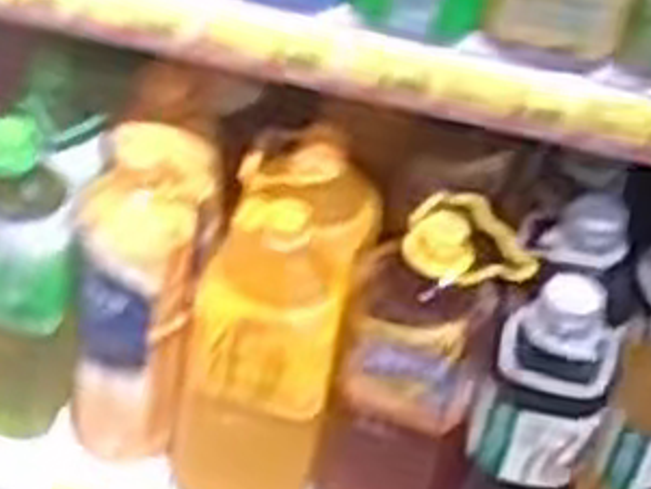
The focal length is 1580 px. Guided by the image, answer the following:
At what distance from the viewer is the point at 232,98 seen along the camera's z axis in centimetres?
118.5

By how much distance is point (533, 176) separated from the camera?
118.1 cm

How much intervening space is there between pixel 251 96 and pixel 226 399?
226 mm

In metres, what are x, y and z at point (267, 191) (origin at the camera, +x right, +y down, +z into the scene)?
(-0.042, -0.038, 1.140)

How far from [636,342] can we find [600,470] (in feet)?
0.319

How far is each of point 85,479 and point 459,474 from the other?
288 mm

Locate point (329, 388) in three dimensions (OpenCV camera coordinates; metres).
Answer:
(0.003, 0.102, 1.135)

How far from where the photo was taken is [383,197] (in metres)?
1.193

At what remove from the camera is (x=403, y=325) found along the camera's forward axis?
108.3 cm

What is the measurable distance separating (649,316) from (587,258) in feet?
0.197

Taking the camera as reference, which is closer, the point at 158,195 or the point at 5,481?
the point at 158,195

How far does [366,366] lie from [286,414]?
0.074 meters

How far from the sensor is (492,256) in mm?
1109

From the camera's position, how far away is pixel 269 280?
3.567 ft

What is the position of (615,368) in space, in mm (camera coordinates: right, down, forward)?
(194, 83, 1091)

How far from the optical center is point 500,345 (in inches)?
42.72

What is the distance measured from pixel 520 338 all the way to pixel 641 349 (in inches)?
3.32

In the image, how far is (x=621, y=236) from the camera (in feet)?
3.711

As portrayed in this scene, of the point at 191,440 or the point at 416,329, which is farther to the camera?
the point at 191,440

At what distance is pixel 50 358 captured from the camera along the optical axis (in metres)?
1.242
